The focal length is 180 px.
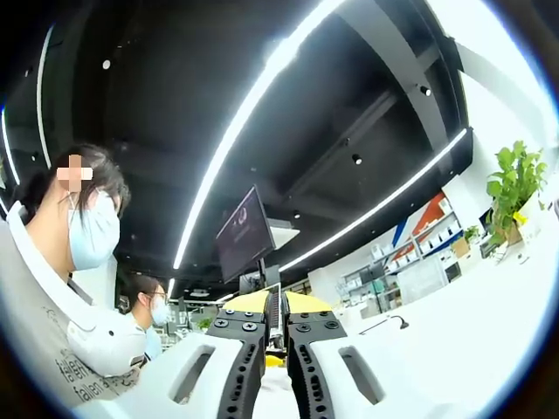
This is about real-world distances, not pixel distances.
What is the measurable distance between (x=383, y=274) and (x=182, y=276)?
5.830 meters

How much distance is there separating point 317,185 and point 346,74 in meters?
2.030

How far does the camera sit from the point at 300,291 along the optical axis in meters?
5.417

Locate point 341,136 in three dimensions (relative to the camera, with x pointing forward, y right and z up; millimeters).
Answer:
(2517, 973, 1111)

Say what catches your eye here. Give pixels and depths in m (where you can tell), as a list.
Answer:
- plant (514, 179)
- hanging monitor (244, 234): 0.989 m
- ceiling lights (237, 124): 1.640 m

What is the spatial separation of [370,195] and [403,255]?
2.313m

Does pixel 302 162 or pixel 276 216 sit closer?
pixel 302 162

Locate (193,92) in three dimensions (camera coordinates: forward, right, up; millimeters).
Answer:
(1778, -1048, 1469)

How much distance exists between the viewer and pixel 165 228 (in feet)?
11.842

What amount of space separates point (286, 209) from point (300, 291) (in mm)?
3179

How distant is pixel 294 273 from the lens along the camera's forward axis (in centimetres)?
578.3

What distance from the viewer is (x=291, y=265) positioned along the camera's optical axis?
5.362m

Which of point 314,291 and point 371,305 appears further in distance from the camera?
point 314,291

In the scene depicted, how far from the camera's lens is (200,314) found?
182.56 inches

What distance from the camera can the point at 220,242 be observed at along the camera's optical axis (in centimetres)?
123.8

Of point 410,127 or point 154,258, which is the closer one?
point 410,127

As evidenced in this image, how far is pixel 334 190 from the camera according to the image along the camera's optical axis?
3.494 m

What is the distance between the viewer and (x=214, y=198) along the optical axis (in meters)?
3.222
